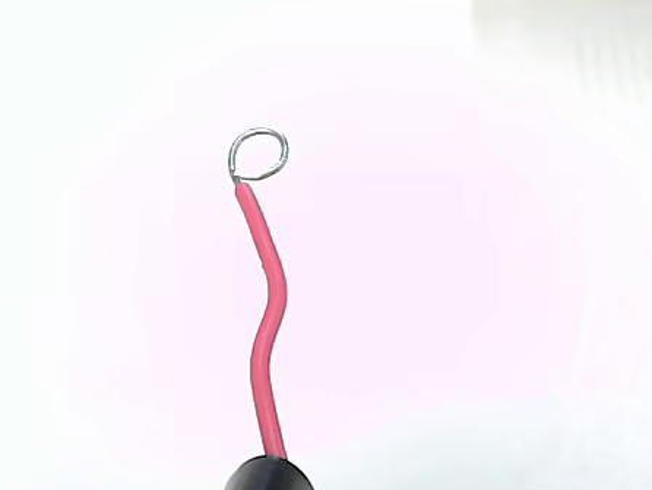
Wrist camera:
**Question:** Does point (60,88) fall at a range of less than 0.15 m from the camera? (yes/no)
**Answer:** No

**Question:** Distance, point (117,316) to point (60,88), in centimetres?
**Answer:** Around 8.0 cm

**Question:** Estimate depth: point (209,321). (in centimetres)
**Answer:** Around 25.1 cm

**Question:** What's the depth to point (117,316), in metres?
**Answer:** Around 0.254 m

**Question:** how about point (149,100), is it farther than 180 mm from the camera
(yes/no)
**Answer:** Yes

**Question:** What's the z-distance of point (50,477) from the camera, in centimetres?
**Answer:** Around 23.6 cm

